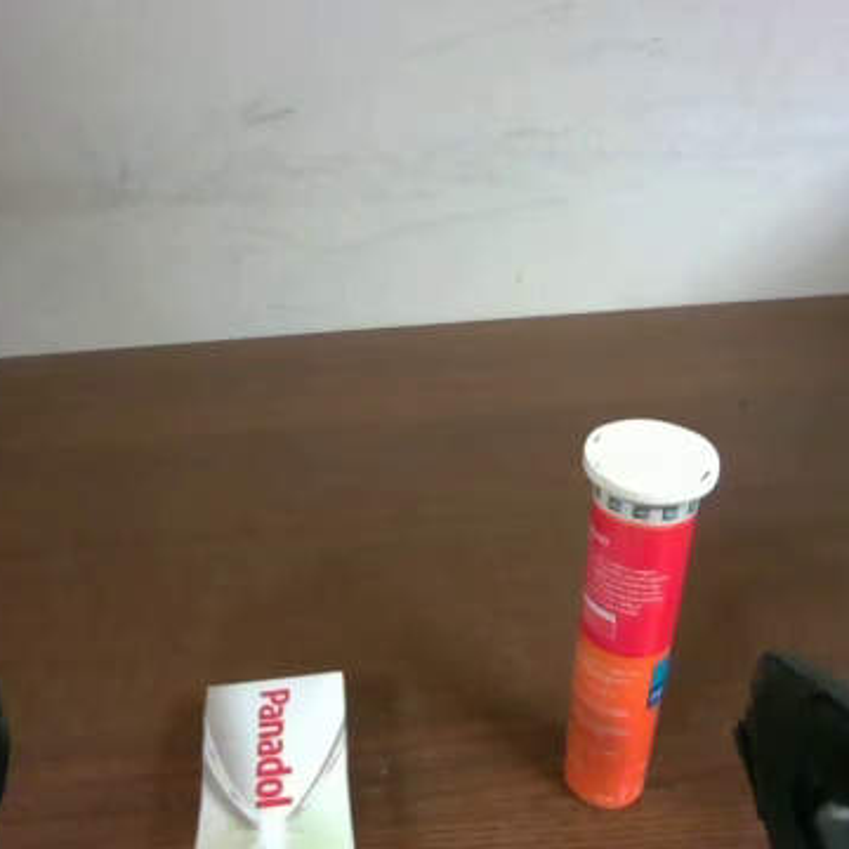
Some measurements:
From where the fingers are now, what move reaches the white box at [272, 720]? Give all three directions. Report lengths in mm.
37 to the left, then 134 down, then 120 forward
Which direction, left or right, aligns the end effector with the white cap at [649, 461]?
right
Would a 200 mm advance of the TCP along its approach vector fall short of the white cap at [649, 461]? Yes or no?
no
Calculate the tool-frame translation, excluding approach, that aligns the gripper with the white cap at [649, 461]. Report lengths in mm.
71 to the right, then 24 down
